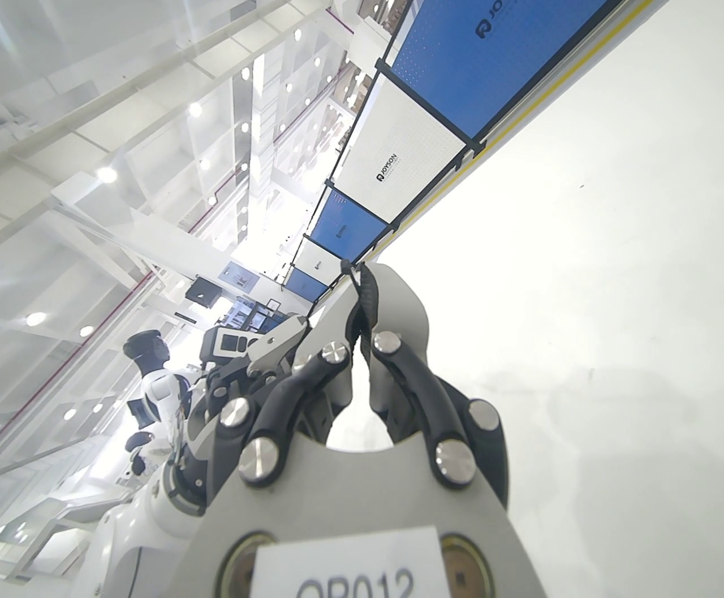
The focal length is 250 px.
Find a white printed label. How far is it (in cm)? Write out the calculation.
Position in the image: (400, 563)
Edges: (255, 562), (442, 562)
Apparent span = 442 - 255 = 187 px
Physical span: about 3.3 cm
Depth = focal length * physical span / apparent span = 250 * 3.3 / 187 = 4.4 cm
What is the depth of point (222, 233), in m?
5.19
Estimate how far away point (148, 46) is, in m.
2.77
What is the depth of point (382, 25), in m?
4.35
